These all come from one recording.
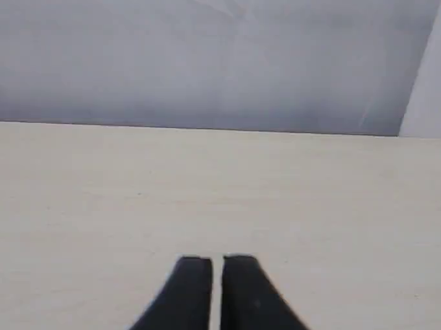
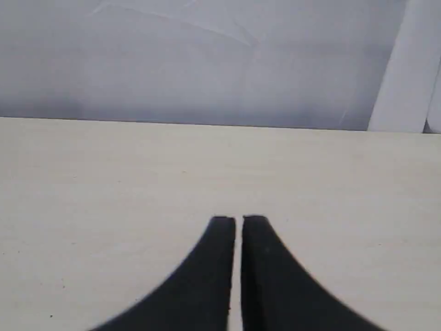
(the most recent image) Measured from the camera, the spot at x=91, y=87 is 70.0 cm away.
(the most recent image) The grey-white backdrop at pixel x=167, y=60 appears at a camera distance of 67.5 cm.
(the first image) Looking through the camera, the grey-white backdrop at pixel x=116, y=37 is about 67.7 cm away.
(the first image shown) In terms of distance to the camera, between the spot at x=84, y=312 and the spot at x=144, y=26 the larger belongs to the spot at x=144, y=26.
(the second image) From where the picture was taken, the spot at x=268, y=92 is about 70.5 cm away.
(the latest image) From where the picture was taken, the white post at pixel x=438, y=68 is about 65.9 cm away.
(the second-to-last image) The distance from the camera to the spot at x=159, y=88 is 71.1 cm.
